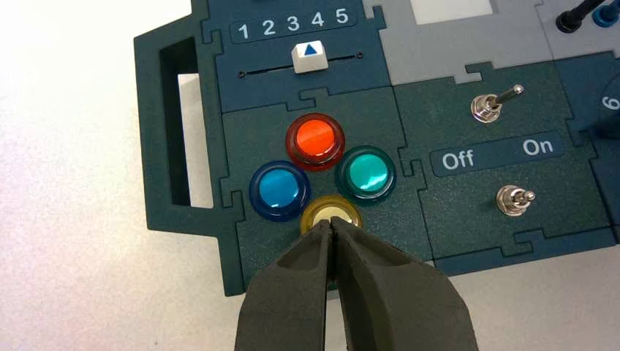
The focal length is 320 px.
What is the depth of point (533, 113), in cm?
18.0
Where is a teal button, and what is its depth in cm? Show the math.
Position in the image: (368, 175)
Edges: (349, 172), (387, 172)
Size in the image = 387 - 349 = 38 px
True size ≈ 2.0 cm
Distance = focal length · true size / size in the image = 320 · 2.0 / 38 = 16.8 cm
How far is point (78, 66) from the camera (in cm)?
27.7
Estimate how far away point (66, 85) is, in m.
0.273
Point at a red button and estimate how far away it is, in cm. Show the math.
Position in the image: (315, 135)
Edges: (286, 141), (343, 141)
Size in the image = 343 - 286 = 57 px
True size ≈ 3.1 cm
Distance = focal length · true size / size in the image = 320 · 3.1 / 57 = 17.4 cm
